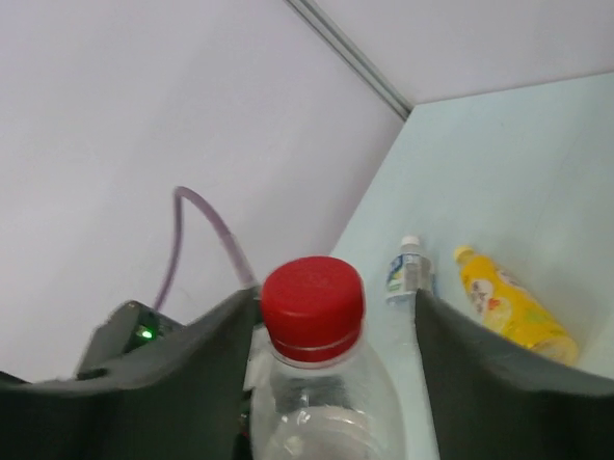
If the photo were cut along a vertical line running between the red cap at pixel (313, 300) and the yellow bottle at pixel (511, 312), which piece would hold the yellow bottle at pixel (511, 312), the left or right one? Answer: Right.
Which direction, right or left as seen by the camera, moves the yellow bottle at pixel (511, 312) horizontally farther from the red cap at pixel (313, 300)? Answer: Right.
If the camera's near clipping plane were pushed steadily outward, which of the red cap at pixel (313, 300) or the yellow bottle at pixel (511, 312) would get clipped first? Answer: The red cap.
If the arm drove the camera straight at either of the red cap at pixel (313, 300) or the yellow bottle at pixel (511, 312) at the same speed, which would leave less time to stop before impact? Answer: The red cap.
